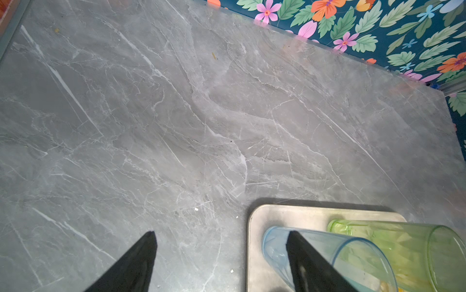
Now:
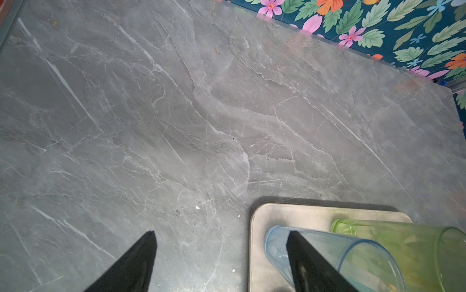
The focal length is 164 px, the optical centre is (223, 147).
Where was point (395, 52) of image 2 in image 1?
[388, 57]
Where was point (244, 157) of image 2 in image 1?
[242, 159]
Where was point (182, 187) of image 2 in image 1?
[181, 189]
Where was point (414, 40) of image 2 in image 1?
[406, 45]
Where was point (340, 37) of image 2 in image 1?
[334, 42]
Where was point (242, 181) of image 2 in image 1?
[240, 183]
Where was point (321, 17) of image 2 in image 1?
[316, 23]
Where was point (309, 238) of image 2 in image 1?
[307, 237]
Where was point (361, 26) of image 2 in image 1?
[355, 32]
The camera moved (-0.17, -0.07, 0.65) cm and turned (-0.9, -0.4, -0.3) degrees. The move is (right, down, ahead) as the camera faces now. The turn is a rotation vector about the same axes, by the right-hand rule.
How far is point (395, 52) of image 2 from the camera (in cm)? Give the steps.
In image 1: (388, 57)
Lens distortion: small, but non-square pixels can throw off triangulation
Depth ≈ 48.5 cm
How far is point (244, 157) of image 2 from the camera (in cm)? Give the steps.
In image 1: (242, 159)
Lens distortion: small
With the camera's turn undone = (242, 159) rotated by (0.9, 0.4, 0.3) degrees = (243, 157)
Shift in x = 243 − 244 = -1 px, too small to triangulate
Depth ≈ 29.7 cm
